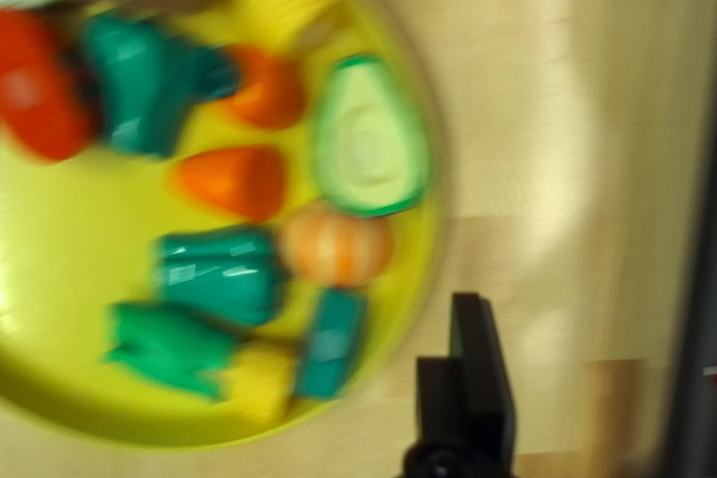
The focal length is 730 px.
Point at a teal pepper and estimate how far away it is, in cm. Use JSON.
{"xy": [161, 72], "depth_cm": 29.2}
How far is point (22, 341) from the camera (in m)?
0.342
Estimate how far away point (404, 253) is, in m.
0.346
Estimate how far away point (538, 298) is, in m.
0.374
